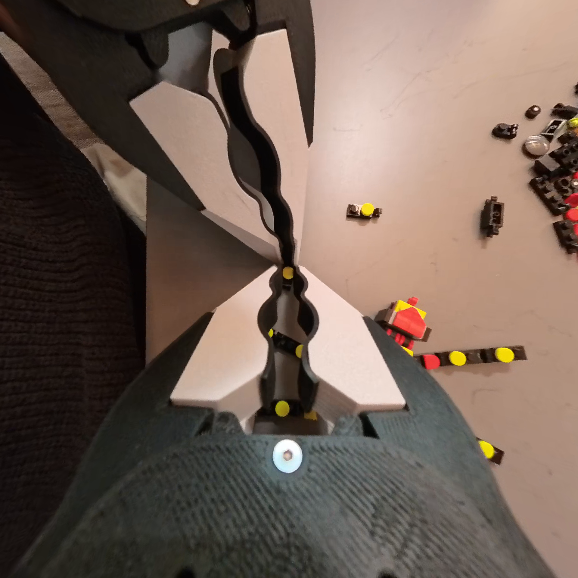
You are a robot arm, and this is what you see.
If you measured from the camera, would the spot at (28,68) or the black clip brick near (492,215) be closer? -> The nearer one is the black clip brick near (492,215).
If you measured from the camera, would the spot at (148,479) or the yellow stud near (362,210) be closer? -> The nearer one is the spot at (148,479).
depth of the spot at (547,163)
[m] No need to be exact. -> 0.16 metres, roughly.
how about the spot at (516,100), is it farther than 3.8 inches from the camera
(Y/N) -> Y.
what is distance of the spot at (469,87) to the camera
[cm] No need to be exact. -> It's about 18 centimetres away.
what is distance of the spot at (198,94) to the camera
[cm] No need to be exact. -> Around 8 centimetres.
